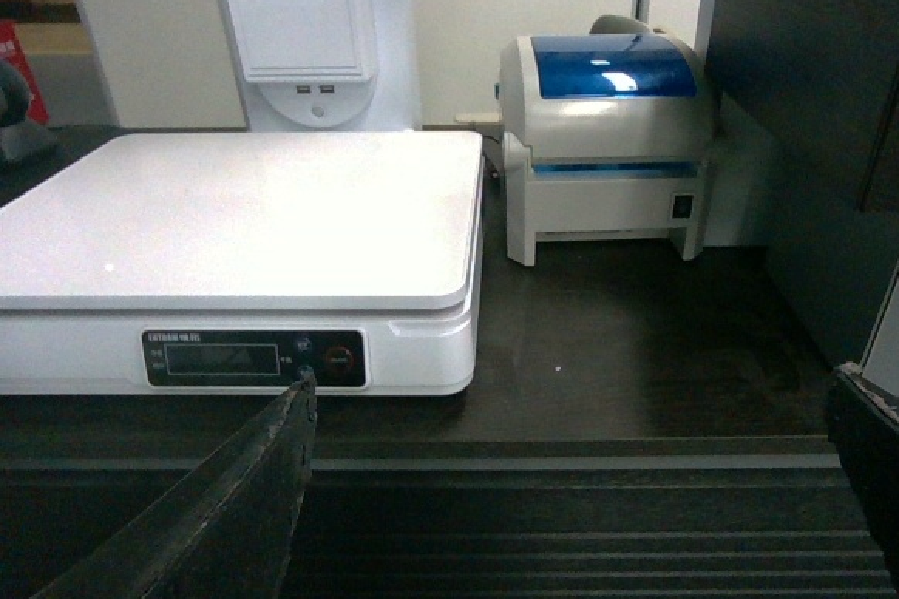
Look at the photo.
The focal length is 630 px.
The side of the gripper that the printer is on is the right.
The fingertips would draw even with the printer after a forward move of 400 millimeters.
